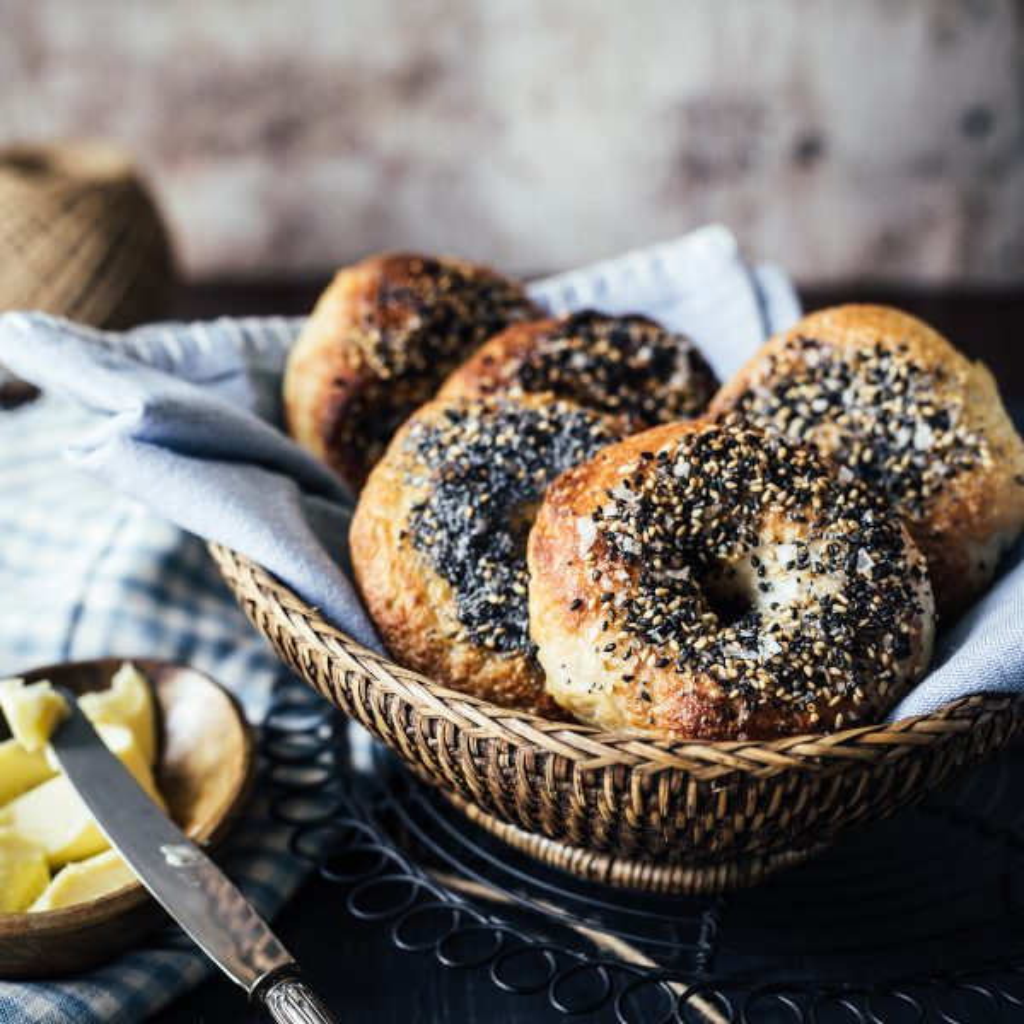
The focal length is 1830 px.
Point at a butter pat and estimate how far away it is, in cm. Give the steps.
Location: (86, 881)
Opposite edges: (29, 907), (127, 866)
Apparent span = sqrt((127 - 29)**2 + (907 - 866)**2) = 106 px
Physical span ~ 2.6 cm
Depth = focal length * physical span / apparent span = 1830 * 2.6 / 106 = 44.9 cm
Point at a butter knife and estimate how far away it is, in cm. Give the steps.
Location: (183, 876)
Opposite edges: (60, 688), (309, 1023)
Apparent span = sqrt((309 - 60)**2 + (1023 - 688)**2) = 417 px
Physical span ~ 10.1 cm
Depth = focal length * physical span / apparent span = 1830 * 10.1 / 417 = 44.3 cm
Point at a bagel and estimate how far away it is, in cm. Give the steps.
Location: (724, 589)
Opposite edges: (529, 562), (932, 616)
Apparent span = sqrt((932 - 529)**2 + (616 - 562)**2) = 407 px
Physical span ~ 10.1 cm
Depth = focal length * physical span / apparent span = 1830 * 10.1 / 407 = 45.4 cm
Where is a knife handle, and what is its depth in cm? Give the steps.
Location: (294, 1004)
Opposite edges: (261, 992), (333, 1019)
Apparent span = sqrt((333 - 261)**2 + (1019 - 992)**2) = 77 px
Physical span ~ 1.8 cm
Depth = focal length * physical span / apparent span = 1830 * 1.8 / 77 = 42.8 cm
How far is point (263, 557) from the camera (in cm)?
48.6
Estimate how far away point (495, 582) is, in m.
0.48
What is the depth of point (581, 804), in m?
0.42
